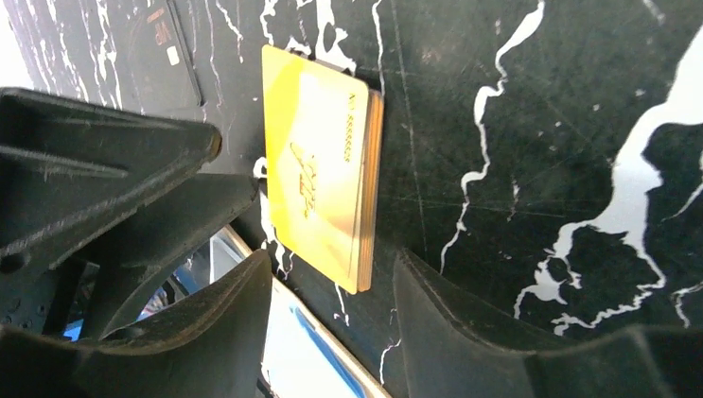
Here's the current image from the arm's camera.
**Please tell me the depth of the spot at (310,148) as seen from the camera.
[a] 3.6 inches [b] 6.2 inches**
b

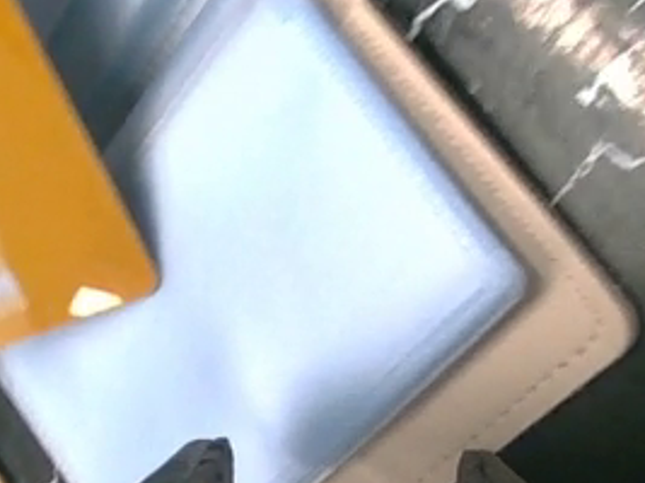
**Please tell me the depth of the spot at (624,245) as seen from the camera.
[a] 5.2 inches [b] 2.6 inches**
a

